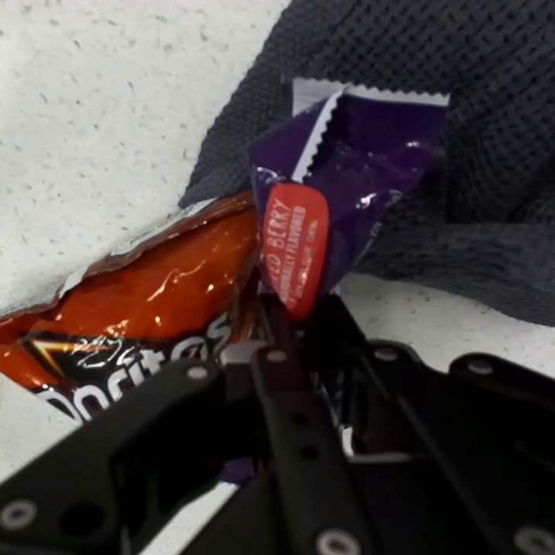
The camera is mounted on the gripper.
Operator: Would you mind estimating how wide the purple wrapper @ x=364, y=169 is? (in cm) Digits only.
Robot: 3.5
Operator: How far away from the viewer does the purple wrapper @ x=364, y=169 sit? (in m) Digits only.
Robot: 0.138
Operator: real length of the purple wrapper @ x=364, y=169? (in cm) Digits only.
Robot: 5.2
